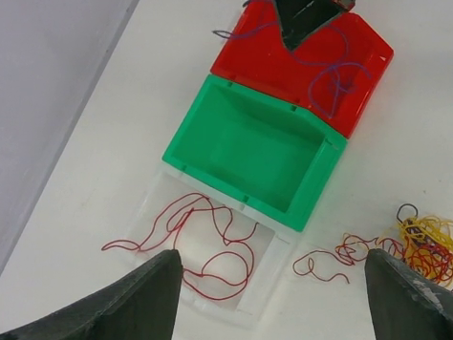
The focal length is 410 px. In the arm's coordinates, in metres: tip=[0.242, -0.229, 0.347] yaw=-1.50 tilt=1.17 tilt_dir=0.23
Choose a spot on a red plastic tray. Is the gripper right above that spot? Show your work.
Red plastic tray: at (295, 75)
Where the gripper would land: (378, 294)
Error right in the picture ≈ -0.073 m
Error up in the picture ≈ 0.253 m
Picture right, in the arm's axes = (cos(yaw), sin(yaw)) = (cos(-1.50), sin(-1.50)) = (0.071, -0.997)
Picture up, in the arm's axes = (-sin(yaw), cos(yaw)) = (0.997, 0.071)
Move = error right · picture right + error up · picture up = -0.073 · (0.071, -0.997) + 0.253 · (0.997, 0.071) = (0.247, 0.091) m
New position = tip + move = (0.242, -0.229) + (0.247, 0.091) = (0.489, -0.138) m
Distance to move = √(0.247² + 0.091²) = 0.263 m
Lined up (within 0.02 m)? 0.263 ≥ 0.02, so no
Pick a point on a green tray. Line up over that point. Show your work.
Green tray: at (252, 144)
Where the gripper would land: (378, 294)
Error right in the picture ≈ -0.149 m
Error up in the picture ≈ 0.196 m
Picture right, in the arm's axes = (cos(yaw), sin(yaw)) = (cos(-1.50), sin(-1.50)) = (0.071, -0.997)
Picture up, in the arm's axes = (-sin(yaw), cos(yaw)) = (0.997, 0.071)
Move = error right · picture right + error up · picture up = -0.149 · (0.071, -0.997) + 0.196 · (0.997, 0.071) = (0.185, 0.162) m
New position = tip + move = (0.242, -0.229) + (0.185, 0.162) = (0.427, -0.067) m
Distance to move = √(0.185² + 0.162²) = 0.246 m
Lined up before moving (within 0.02 m)? 0.246 ≥ 0.02, so no
